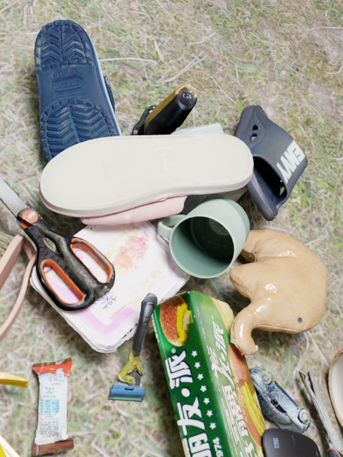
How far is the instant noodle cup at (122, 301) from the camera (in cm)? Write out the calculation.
Edge pixels: (61, 316), (154, 226)
True size across the view ≈ 16.2 cm
Size in pixels = √((154 - 61)² + (316 - 226)²) = 129 px
Focal length ≈ 580 px
Depth = focal length × true size / size in pixels = 580 × 16.2 / 129 = 72.8 cm
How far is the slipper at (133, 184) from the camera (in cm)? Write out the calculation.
Edge pixels: (39, 183), (253, 173)
True size across the view ≈ 27.2 cm
Size in pixels = √((253 - 39)² + (183 - 173)²) = 214 px
Depth = focal length × true size / size in pixels = 580 × 27.2 / 214 = 73.7 cm
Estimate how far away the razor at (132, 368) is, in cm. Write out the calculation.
Edge pixels: (155, 295), (120, 400)
True size across the view ≈ 12.8 cm
Size in pixels = √((155 - 120)² + (400 - 295)²) = 111 px
Depth = focal length × true size / size in pixels = 580 × 12.8 / 111 = 66.9 cm
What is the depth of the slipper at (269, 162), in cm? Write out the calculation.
Edge pixels: (241, 111), (290, 193)
True size across the view ≈ 14.3 cm
Size in pixels = √((290 - 241)² + (193 - 111)²) = 96 px
Depth = focal length × true size / size in pixels = 580 × 14.3 / 96 = 86.4 cm
